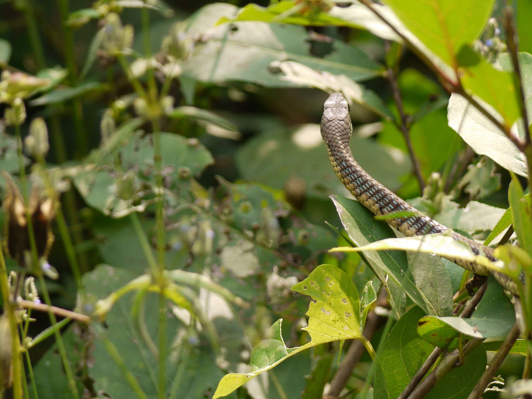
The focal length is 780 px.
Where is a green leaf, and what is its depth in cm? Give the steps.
Pixel: (262, 50)
Endpoints: (187, 32), (382, 67)
Size in pixels = √((382 − 187)² + (67 − 32)²) = 198 px
Real size ≈ 14.9 cm
Distance = focal length × real size ÷ size in pixels = 780 × 14.9 ÷ 198 = 58.7 cm
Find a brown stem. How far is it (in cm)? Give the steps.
Pixel: (404, 121)
Endpoints: (385, 40), (422, 191)
Size in pixels = √((422 − 385)² + (191 − 40)²) = 155 px
Real size ≈ 11.1 cm
Distance = focal length × real size ÷ size in pixels = 780 × 11.1 ÷ 155 = 55.9 cm
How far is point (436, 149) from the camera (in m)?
0.695
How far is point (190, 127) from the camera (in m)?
0.701
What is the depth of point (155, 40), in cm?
69.2
